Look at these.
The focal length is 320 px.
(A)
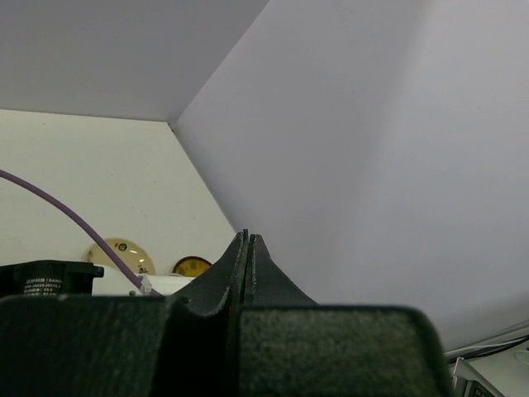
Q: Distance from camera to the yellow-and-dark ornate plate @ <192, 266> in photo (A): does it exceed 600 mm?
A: Yes.
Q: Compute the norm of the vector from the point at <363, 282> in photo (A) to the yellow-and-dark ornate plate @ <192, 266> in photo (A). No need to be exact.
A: Approx. 457 mm.
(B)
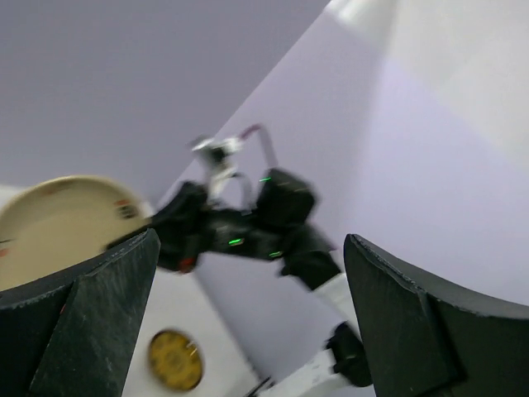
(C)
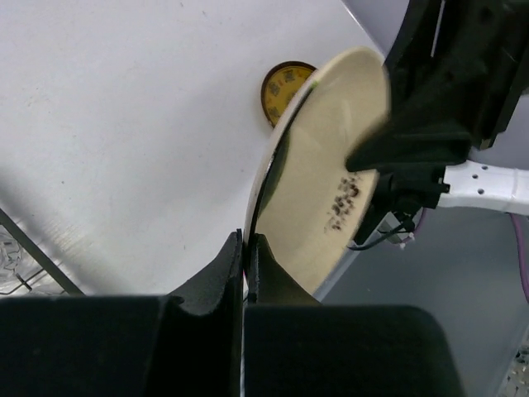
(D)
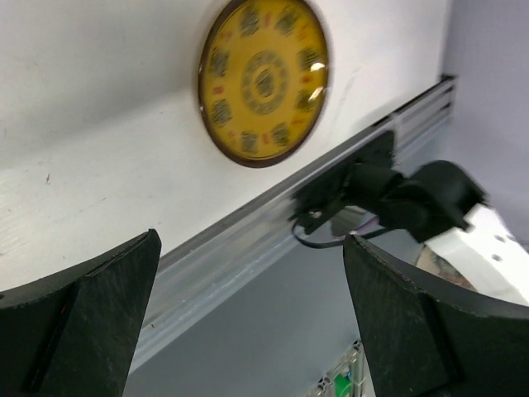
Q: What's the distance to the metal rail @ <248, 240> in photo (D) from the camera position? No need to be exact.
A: Approx. 366 mm.
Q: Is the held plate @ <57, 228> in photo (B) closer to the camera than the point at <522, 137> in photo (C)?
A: Yes.
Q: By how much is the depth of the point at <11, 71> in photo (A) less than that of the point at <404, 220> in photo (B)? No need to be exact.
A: 204 mm.
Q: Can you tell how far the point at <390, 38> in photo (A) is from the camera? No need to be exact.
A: Approx. 752 mm.
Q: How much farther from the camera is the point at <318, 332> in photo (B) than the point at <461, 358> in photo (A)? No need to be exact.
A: 224 mm.
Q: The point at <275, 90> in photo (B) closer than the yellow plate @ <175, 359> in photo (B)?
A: No.
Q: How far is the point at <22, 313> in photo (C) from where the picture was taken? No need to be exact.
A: Approx. 33 mm.
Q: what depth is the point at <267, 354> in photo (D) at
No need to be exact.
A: Approx. 493 mm.
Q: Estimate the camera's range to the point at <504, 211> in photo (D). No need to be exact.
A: Approx. 597 mm.
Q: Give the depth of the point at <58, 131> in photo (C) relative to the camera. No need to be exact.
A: Approx. 426 mm.
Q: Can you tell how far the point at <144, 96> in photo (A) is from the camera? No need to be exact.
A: Approx. 933 mm.
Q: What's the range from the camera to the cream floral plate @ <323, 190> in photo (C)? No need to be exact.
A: Approx. 210 mm.
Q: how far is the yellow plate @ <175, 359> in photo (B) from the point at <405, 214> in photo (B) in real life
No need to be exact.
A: Approx. 681 mm.
